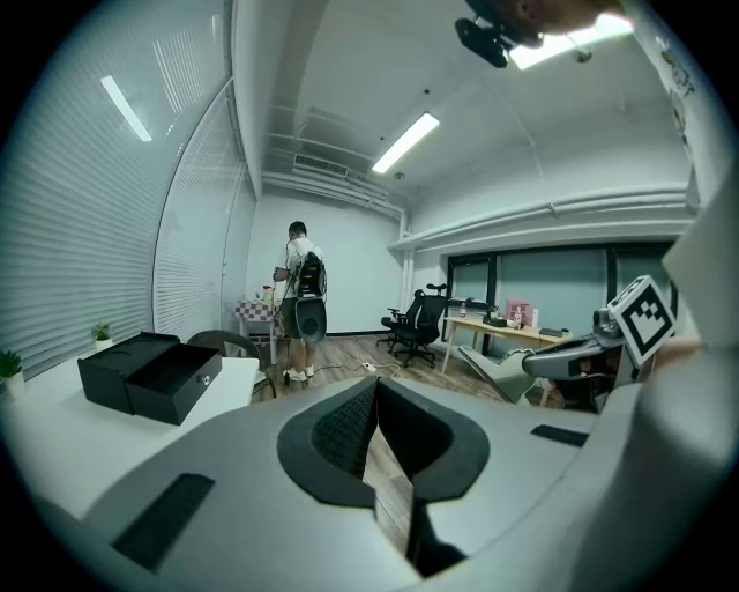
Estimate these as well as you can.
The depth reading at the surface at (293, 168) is 2.44 m.
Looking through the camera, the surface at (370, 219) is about 3.69 m away.
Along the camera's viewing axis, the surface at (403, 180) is 3.21 m out.
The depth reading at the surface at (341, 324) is 3.41 m.
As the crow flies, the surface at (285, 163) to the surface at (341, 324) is 3.29 m.
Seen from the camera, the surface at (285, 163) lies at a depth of 2.58 m.
